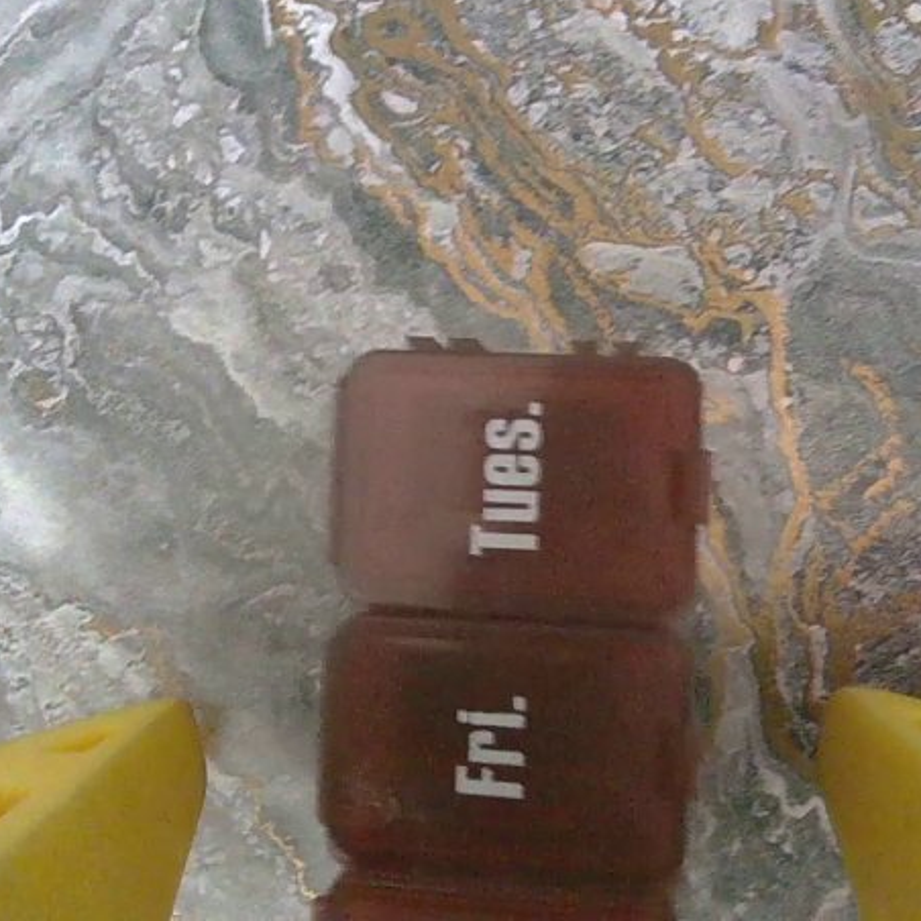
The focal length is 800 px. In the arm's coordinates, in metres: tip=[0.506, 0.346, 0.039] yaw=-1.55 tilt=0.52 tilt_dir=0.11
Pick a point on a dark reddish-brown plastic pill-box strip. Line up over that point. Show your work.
Dark reddish-brown plastic pill-box strip: at (510, 555)
Going straight down, the gripper lands at: (511, 734)
Error right in the image: about 0.000 m
Error up in the image: about 0.021 m
Image right, in the arm's axes = (cos(yaw), sin(yaw)) = (cos(-1.55), sin(-1.55)) = (0.021, -1.000)
Image up, in the arm's axes = (-sin(yaw), cos(yaw)) = (1.000, 0.021)
Move = error right * image right + error up * image up = 0.000 * (0.021, -1.000) + 0.021 * (1.000, 0.021) = (0.021, 0.000) m
Goal = tip + move = (0.506, 0.346) + (0.021, 0.000) = (0.527, 0.346) m
Distance to move = sqrt(0.021^2 + 0.000^2) = 0.021 m
Lined up to begin with (within 0.02 m)? 0.021 >= 0.02, so no
